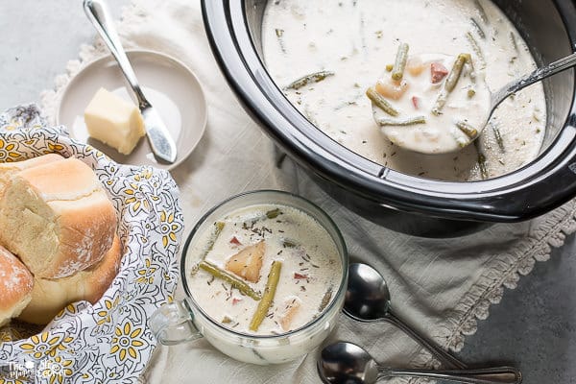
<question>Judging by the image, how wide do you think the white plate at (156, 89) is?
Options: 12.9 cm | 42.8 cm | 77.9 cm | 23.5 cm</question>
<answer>12.9 cm</answer>
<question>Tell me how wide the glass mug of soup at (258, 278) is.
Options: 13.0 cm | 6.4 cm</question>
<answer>13.0 cm</answer>
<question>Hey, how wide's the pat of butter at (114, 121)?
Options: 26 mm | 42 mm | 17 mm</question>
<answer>42 mm</answer>
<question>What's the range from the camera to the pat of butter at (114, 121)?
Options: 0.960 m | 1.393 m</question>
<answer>0.960 m</answer>
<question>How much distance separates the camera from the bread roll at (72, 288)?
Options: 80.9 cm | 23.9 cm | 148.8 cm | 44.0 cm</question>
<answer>80.9 cm</answer>
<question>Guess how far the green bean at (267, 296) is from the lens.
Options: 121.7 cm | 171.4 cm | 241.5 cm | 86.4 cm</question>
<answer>86.4 cm</answer>
